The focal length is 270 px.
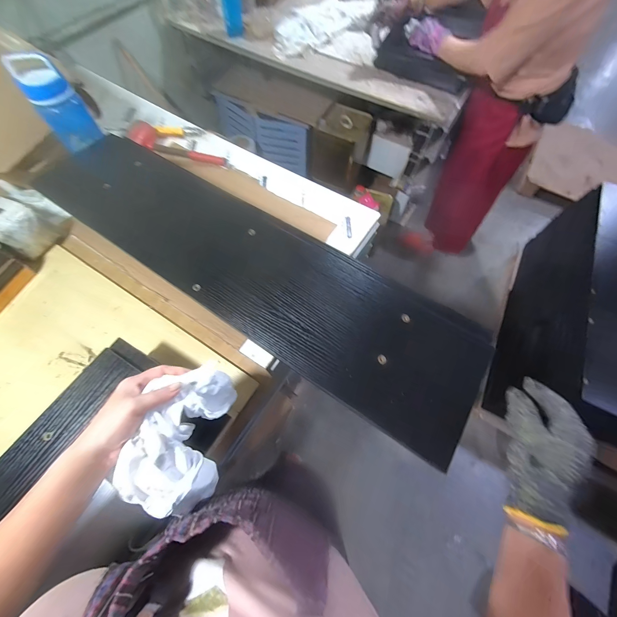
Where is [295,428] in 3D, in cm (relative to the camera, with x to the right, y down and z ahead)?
(-6.3, 59.8, 136.9)

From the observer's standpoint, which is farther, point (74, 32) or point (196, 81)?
point (196, 81)

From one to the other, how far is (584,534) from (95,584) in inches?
80.33

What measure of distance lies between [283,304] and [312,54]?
1.247 m

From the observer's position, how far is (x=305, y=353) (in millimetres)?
442

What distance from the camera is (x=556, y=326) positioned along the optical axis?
3.437 feet

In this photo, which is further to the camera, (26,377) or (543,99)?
(543,99)

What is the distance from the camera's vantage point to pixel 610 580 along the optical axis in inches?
47.98

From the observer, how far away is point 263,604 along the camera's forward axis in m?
0.213

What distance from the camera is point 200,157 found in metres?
0.839

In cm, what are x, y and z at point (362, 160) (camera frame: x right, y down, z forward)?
(32.3, -87.5, 162.5)

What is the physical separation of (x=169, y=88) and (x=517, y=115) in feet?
5.278

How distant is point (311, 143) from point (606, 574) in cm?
249.9

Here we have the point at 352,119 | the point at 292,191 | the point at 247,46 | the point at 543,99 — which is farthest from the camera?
the point at 352,119

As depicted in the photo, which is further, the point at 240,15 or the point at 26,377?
the point at 240,15

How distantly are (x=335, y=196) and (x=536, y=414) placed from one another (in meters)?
0.732

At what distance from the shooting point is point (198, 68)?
1428mm

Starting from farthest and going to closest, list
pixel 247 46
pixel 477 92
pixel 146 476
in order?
pixel 247 46 → pixel 477 92 → pixel 146 476

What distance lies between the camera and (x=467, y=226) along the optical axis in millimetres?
1413

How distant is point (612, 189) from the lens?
122.0cm

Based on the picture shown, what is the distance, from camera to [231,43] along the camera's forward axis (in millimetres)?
1206

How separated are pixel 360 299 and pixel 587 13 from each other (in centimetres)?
108.2

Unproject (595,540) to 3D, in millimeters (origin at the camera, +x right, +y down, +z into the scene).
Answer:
(1356, 1095, 1294)
